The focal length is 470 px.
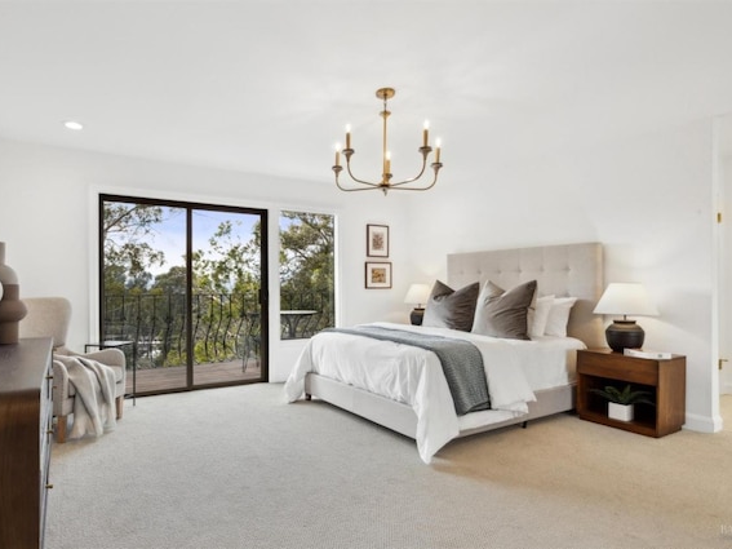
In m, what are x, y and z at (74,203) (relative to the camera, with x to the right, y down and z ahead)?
(-2.72, -0.66, 4.34)

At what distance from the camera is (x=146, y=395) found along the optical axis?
15.5ft

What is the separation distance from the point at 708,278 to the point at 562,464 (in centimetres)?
196

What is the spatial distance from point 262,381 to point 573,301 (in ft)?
11.2

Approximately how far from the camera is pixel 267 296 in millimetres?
5461

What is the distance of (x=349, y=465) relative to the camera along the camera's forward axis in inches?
117

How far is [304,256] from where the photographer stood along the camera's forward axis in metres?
5.85

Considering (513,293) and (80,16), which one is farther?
(513,293)

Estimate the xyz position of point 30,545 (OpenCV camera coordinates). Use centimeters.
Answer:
(-85, 69, 118)

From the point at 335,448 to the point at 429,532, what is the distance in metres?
1.19

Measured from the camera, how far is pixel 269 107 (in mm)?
3364

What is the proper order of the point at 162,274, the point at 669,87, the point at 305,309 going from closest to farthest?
the point at 669,87 → the point at 162,274 → the point at 305,309

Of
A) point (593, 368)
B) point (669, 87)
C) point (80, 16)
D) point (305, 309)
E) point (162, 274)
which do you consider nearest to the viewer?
point (80, 16)

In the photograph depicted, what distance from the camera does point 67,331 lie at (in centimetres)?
408

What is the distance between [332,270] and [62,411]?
3.44 metres

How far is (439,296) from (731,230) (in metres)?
2.94

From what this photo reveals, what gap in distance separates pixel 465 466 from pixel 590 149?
126 inches

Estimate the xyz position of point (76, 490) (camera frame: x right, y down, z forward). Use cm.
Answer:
(-160, 119, 257)

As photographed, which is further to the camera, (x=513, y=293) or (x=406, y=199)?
(x=406, y=199)

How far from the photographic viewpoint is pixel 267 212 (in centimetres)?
550

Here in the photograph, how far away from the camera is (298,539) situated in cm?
211

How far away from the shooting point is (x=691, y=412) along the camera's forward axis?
3805mm

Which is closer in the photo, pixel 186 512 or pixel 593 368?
pixel 186 512
